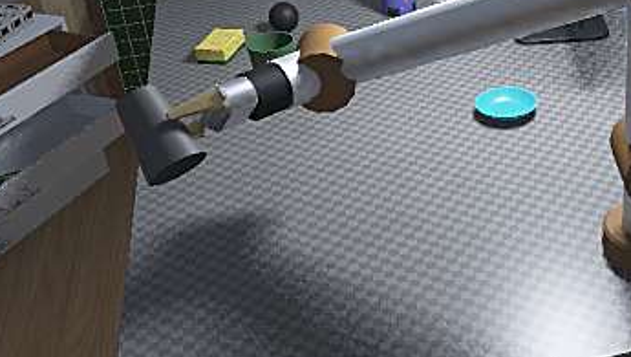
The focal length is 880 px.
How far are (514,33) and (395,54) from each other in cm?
14.3

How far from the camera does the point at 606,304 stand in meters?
0.93

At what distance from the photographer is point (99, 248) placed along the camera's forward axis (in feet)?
7.39

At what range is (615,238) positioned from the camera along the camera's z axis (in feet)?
3.17

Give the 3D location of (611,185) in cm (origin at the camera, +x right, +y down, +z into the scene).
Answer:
(38.5, 1.1, 111.1)

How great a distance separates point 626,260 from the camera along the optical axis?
962 millimetres

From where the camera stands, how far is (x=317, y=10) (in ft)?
5.72

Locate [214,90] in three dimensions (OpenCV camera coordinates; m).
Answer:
(-0.105, -0.094, 0.962)

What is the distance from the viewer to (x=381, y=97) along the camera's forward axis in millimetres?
1400

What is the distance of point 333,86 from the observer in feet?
3.43

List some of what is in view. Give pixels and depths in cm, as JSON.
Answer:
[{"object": "sponge", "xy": [220, 46], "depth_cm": 157.2}, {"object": "cup", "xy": [158, 136], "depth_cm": 93.9}]

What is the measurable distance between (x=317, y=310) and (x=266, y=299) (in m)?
0.07

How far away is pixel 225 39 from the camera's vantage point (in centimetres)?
159.7
